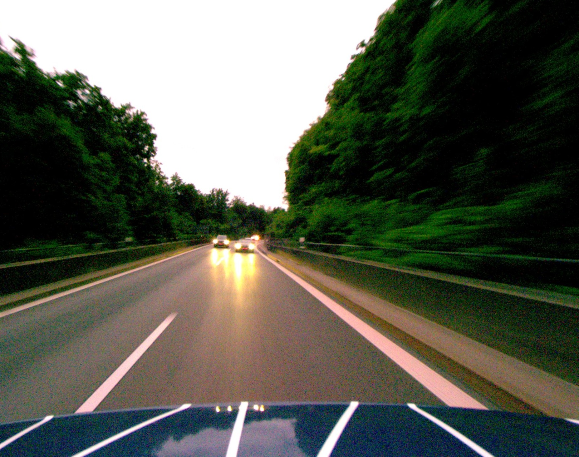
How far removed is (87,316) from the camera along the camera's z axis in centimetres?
643

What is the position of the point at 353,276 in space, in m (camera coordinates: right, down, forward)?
(1.64, 1.30, 9.06)

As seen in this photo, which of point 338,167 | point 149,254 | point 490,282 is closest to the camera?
point 490,282

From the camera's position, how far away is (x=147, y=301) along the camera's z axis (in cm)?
804

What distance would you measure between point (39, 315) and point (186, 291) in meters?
3.96

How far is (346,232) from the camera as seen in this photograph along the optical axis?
2329 cm

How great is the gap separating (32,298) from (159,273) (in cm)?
633

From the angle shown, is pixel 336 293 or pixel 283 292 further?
pixel 283 292

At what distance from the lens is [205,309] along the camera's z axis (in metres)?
7.28

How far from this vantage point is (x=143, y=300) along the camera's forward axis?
8.17m

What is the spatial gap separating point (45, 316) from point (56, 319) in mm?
406

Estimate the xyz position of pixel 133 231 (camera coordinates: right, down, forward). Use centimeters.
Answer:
(-1875, 29, 3670)

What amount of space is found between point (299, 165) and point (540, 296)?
54722mm

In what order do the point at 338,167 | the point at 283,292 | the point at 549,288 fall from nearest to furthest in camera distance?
the point at 283,292
the point at 549,288
the point at 338,167

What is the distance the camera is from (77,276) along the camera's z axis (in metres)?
10.7

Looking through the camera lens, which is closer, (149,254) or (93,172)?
(149,254)

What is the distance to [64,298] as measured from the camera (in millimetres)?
8155

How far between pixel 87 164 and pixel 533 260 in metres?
34.1

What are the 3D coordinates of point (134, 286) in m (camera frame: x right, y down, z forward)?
(-5.26, 1.96, 10.28)

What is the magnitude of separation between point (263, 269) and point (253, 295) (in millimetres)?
7361

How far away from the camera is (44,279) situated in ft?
28.7

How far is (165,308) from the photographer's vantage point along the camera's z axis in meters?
7.36

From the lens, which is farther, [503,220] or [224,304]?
[503,220]
